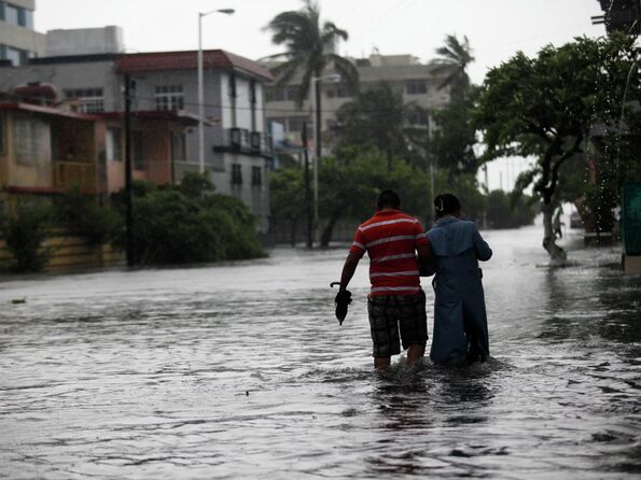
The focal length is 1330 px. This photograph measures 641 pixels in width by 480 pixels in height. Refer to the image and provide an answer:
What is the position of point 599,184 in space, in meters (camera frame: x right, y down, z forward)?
(7.27, -1.45, 34.71)

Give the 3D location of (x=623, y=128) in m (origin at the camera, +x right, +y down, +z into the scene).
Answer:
(7.49, -2.76, 32.93)

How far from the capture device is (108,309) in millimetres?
23315

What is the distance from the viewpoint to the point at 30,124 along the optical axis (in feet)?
175

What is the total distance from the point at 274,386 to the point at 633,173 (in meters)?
27.4

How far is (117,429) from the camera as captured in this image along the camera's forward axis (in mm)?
8823

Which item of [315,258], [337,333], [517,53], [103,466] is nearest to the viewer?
[103,466]

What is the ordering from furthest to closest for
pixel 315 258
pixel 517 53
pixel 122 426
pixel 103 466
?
pixel 315 258, pixel 517 53, pixel 122 426, pixel 103 466

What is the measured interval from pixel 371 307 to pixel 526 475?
4.57 metres

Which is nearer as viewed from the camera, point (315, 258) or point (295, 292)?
point (295, 292)

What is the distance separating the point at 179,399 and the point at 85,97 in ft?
212

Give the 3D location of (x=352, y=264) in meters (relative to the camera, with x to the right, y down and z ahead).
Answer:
(0.27, 0.20, 11.21)

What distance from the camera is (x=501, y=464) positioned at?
707 centimetres

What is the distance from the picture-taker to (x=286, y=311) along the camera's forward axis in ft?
69.4

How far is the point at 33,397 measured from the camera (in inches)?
429

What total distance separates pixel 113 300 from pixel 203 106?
42.9 m

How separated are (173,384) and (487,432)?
13.2 ft

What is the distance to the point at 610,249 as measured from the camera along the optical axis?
50853mm

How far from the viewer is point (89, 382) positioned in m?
11.9

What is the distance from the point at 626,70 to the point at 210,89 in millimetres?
41806

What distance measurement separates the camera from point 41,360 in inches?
562

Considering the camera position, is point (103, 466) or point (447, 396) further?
point (447, 396)

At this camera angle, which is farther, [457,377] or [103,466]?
[457,377]
